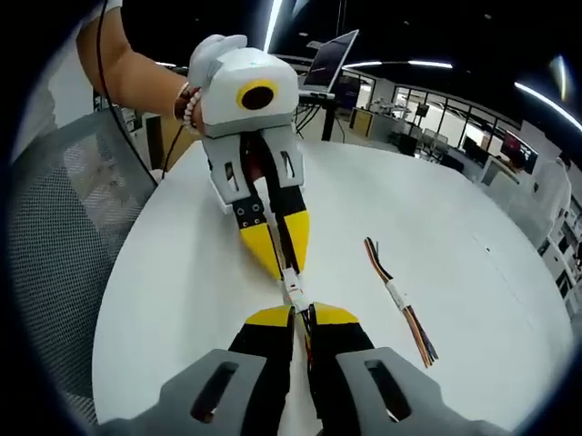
Q: For the spot at (444, 109) and the white connector at (294, 289), whose distance to the camera is larger?
A: the spot at (444, 109)
Q: From the camera's point of view, is the spot at (362, 367) or the table at (182, 291) farther away?
A: The table at (182, 291) is further.
Q: How far is the spot at (306, 351) from me, looking through this camera (millimeters)?
A: Roughly 115 mm from the viewpoint.
Q: how far between the white connector at (294, 289) and the table at (182, 291)
Measure in millimeters.
A: Roughly 98 mm.
Q: Quick sanity check: the spot at (434, 97) more than 1700 mm out from the camera?
A: Yep
